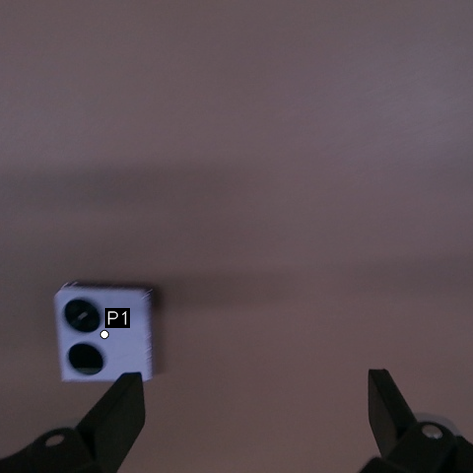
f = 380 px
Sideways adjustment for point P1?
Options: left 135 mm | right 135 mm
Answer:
left 135 mm
